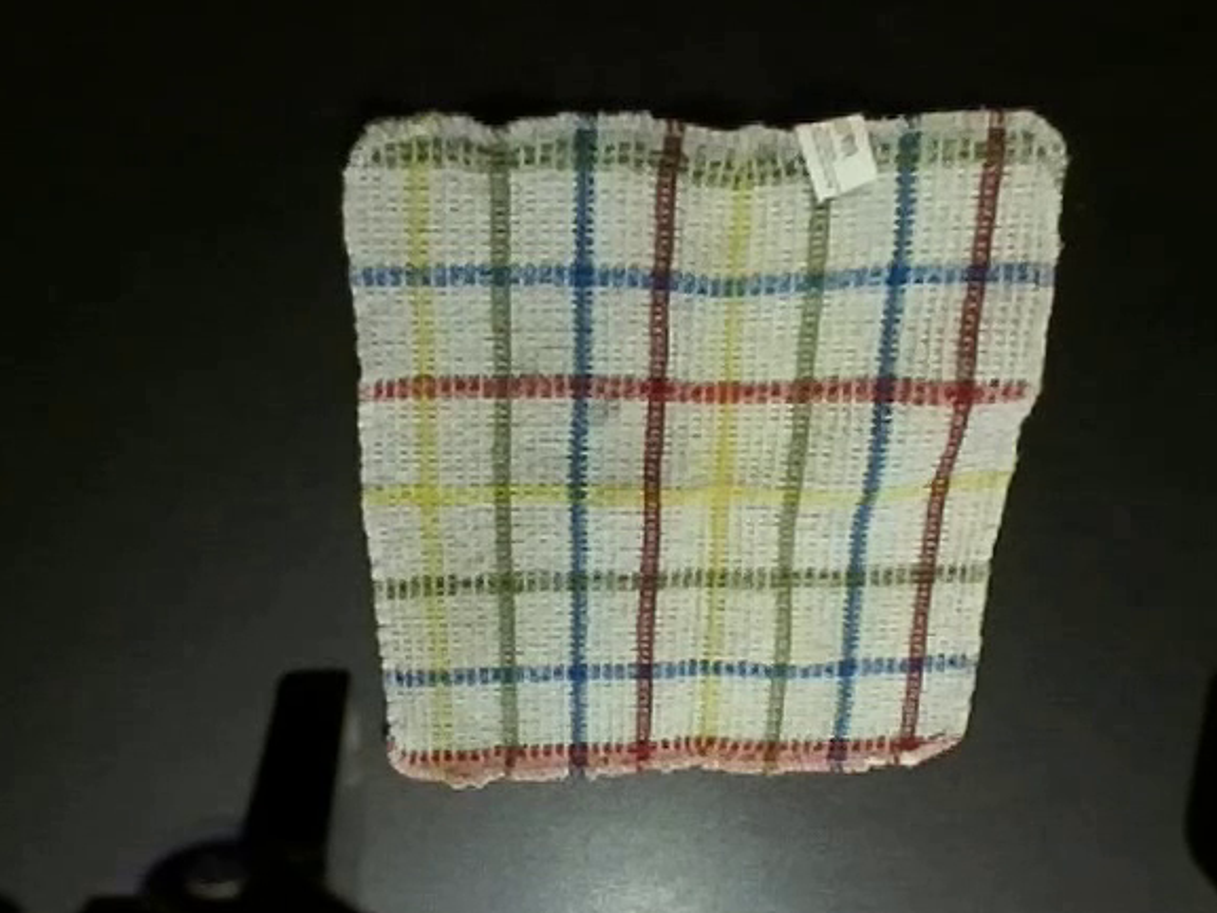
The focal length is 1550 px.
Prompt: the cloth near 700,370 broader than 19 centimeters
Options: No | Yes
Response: Yes

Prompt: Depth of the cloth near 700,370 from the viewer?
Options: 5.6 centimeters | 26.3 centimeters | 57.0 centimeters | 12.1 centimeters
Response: 57.0 centimeters

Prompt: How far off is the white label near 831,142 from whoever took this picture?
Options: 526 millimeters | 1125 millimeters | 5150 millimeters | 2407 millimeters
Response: 526 millimeters

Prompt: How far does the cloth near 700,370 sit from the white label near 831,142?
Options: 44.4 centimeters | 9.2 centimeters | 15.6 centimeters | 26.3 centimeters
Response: 9.2 centimeters

